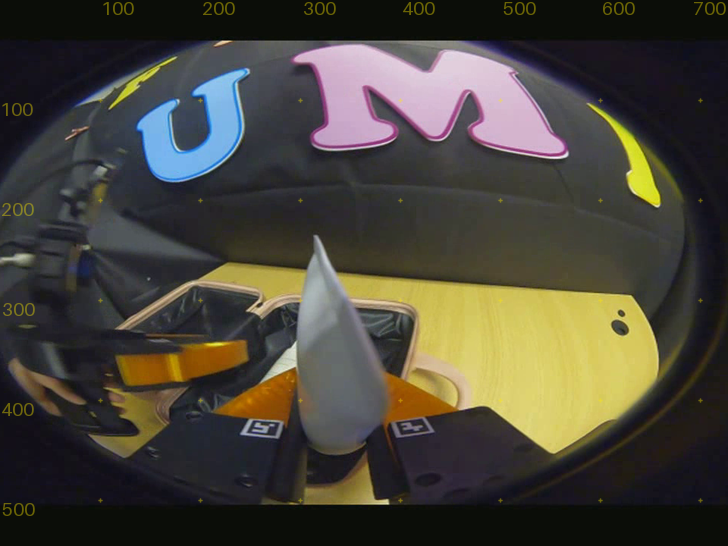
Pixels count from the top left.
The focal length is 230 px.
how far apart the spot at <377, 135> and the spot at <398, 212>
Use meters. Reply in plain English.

0.143 m

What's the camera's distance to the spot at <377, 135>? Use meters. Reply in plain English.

The spot at <377, 135> sits about 0.258 m away.

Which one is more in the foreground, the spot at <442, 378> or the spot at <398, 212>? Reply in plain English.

The spot at <442, 378> is in front.

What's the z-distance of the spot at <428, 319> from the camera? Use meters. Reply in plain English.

I'd estimate 0.338 m.

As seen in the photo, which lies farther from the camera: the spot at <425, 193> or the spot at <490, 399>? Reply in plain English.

The farther one is the spot at <425, 193>.

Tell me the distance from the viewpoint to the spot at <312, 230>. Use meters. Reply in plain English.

Close to 0.404 m.

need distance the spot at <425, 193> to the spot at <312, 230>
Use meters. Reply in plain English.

Somewhere around 0.213 m.

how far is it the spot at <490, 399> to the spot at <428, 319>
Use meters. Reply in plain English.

Roughly 0.175 m in a straight line.

